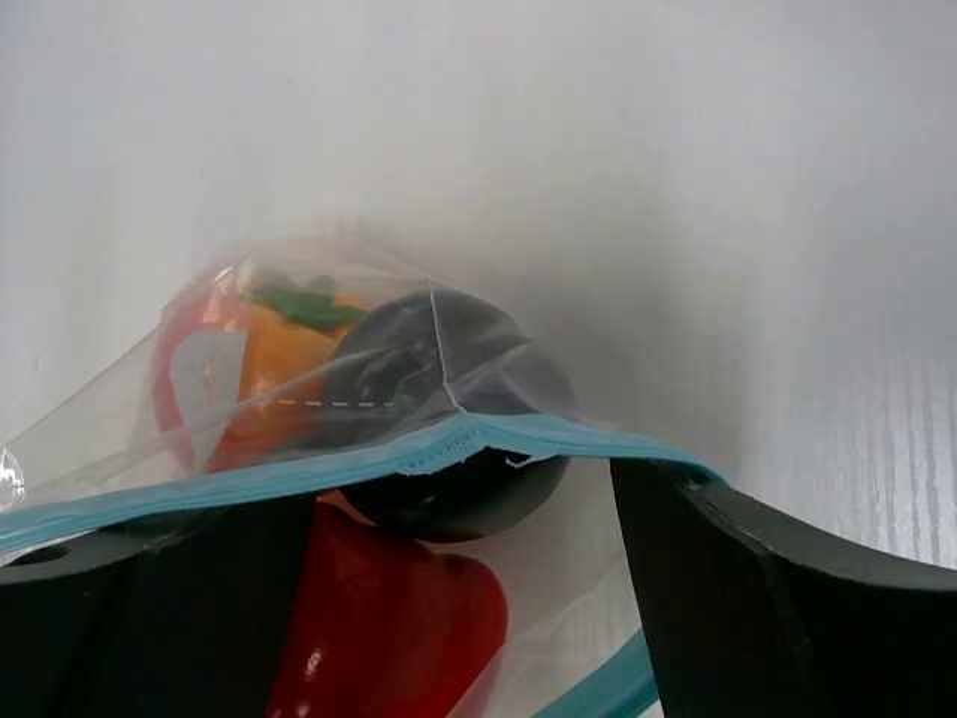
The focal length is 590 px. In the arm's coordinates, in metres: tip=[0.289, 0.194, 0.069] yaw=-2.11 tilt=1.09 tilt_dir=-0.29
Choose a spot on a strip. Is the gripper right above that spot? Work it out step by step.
Strip: at (301, 473)
Where the gripper would land: (463, 443)
Gap right in the image ≈ -0.007 m
Gap up in the image ≈ -0.006 m
Image right, in the arm's axes = (cos(yaw), sin(yaw)) = (cos(-2.11), sin(-2.11)) = (-0.513, -0.858)
Image up, in the arm's axes = (-sin(yaw), cos(yaw)) = (0.858, -0.513)
Move = gap right · image right + gap up · image up = -0.007 · (-0.513, -0.858) + (-0.006) · (0.858, -0.513) = (-0.002, 0.009) m
Target = tip + move = (0.289, 0.194) + (-0.002, 0.009) = (0.287, 0.203) m
Distance to move = √((-0.002)² + 0.009²) = 0.009 m
Lined up (within 0.02 m)? 0.009 < 0.02, so yes
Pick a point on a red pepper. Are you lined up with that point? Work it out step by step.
Red pepper: at (392, 630)
Where the gripper would land: (463, 443)
Gap right in the image ≈ -0.012 m
Gap up in the image ≈ -0.043 m
Image right, in the arm's axes = (cos(yaw), sin(yaw)) = (cos(-2.11), sin(-2.11)) = (-0.513, -0.858)
Image up, in the arm's axes = (-sin(yaw), cos(yaw)) = (0.858, -0.513)
Move = gap right · image right + gap up · image up = -0.012 · (-0.513, -0.858) + (-0.043) · (0.858, -0.513) = (-0.031, 0.032) m
Target = tip + move = (0.289, 0.194) + (-0.031, 0.032) = (0.258, 0.226) m
Distance to move = √((-0.031)² + 0.032²) = 0.045 m
Lined up (within 0.02 m)? 0.045 ≥ 0.02, so no
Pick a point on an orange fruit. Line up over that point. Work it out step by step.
Orange fruit: at (286, 361)
Where the gripper would land: (463, 443)
Gap right in the image ≈ -0.041 m
Gap up in the image ≈ 0.021 m
Image right, in the arm's axes = (cos(yaw), sin(yaw)) = (cos(-2.11), sin(-2.11)) = (-0.513, -0.858)
Image up, in the arm's axes = (-sin(yaw), cos(yaw)) = (0.858, -0.513)
Move = gap right · image right + gap up · image up = -0.041 · (-0.513, -0.858) + 0.021 · (0.858, -0.513) = (0.039, 0.024) m
Target = tip + move = (0.289, 0.194) + (0.039, 0.024) = (0.328, 0.218) m
Distance to move = √(0.039² + 0.024²) = 0.046 m
Already lined up (within 0.02 m)? 0.046 ≥ 0.02, so no
